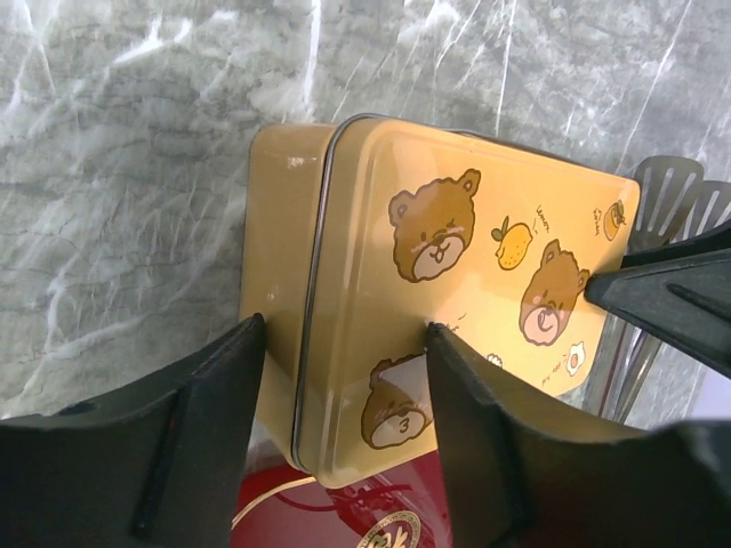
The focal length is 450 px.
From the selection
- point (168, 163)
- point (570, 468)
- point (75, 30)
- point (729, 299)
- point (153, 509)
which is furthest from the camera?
point (729, 299)

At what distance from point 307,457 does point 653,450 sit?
0.122 metres

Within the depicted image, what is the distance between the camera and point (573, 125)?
26.7cm

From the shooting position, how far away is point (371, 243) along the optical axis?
0.127 meters

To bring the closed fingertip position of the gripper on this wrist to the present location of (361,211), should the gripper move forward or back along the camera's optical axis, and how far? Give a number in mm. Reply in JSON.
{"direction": "back", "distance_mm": 26}

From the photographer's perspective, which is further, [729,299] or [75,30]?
[729,299]

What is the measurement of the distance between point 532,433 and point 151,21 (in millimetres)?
150

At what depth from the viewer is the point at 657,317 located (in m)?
0.210

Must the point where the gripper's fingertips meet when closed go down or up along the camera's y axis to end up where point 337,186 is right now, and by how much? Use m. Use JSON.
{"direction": "up", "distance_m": 0.043}

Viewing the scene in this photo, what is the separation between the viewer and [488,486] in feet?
0.244

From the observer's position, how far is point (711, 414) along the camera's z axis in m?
0.628

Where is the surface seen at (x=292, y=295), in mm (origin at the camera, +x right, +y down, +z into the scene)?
(-22, 6, 141)

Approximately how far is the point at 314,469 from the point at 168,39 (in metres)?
0.142

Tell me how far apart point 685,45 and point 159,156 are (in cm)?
36.7

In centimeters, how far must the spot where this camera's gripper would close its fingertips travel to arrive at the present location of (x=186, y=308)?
6.1

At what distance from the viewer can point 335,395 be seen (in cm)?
13.5

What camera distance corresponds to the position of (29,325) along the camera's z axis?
13.6 centimetres

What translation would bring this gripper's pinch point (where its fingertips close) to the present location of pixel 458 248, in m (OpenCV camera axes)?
(0.038, -0.027, 0.004)

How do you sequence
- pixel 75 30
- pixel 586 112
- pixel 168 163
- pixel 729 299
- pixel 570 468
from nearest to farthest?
pixel 570 468
pixel 75 30
pixel 168 163
pixel 729 299
pixel 586 112

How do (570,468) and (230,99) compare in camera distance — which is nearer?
(570,468)

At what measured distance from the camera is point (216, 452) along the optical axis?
0.100m

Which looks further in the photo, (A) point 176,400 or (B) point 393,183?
(B) point 393,183

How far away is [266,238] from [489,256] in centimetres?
8.1

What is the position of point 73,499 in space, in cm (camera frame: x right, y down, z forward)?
(-3.7, 2.8, 5.6)

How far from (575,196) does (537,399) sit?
0.134 m

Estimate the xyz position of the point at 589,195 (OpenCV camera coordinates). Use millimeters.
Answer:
(101, -36, 198)

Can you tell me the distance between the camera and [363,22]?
0.564ft
